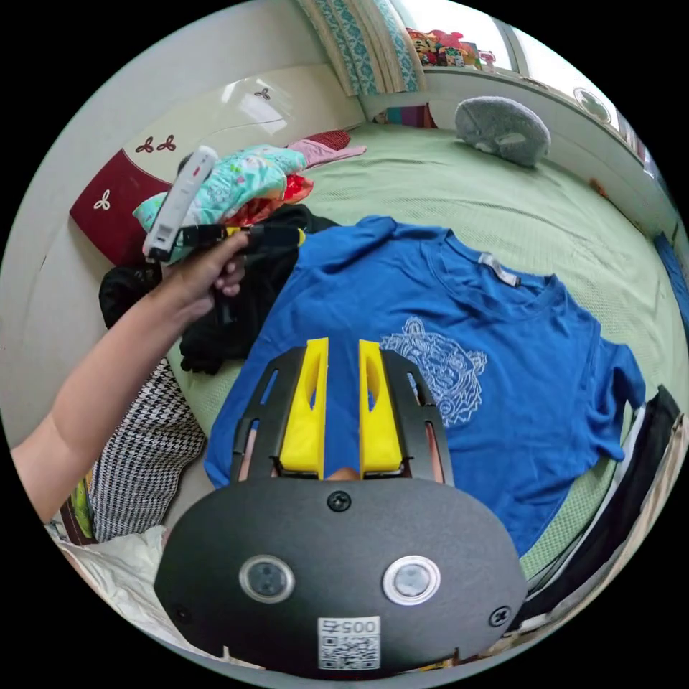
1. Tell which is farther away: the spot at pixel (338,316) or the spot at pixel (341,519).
Given the spot at pixel (338,316) and the spot at pixel (341,519), the farther one from the lens is the spot at pixel (338,316).
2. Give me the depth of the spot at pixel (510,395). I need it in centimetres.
The spot at pixel (510,395) lies at roughly 17.3 centimeters from the camera.
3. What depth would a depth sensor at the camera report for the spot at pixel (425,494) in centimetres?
The spot at pixel (425,494) appears at a camera distance of 4.5 centimeters.
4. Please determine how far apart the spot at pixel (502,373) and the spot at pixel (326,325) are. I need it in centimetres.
The spot at pixel (502,373) and the spot at pixel (326,325) sit about 22.2 centimeters from each other.
